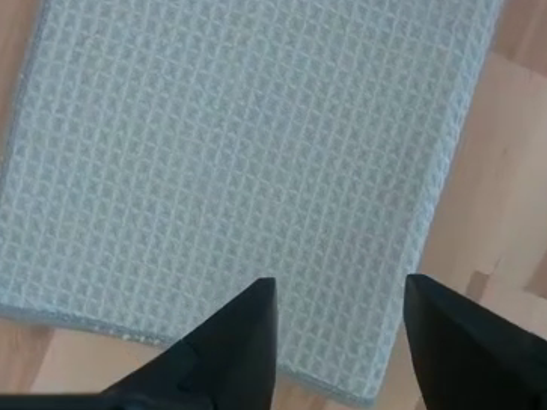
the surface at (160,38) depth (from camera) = 22 cm
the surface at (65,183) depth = 23 cm
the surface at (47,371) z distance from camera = 23 cm
